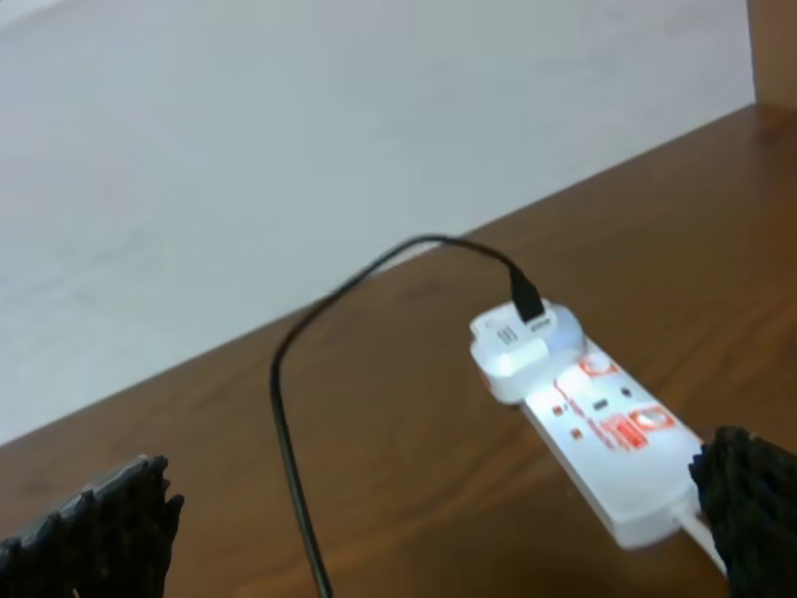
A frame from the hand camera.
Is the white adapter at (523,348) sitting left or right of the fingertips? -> right
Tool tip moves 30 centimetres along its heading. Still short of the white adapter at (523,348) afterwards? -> No
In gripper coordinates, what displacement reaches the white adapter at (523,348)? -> Right by 6.5 centimetres; down by 9.4 centimetres; forward by 21.5 centimetres
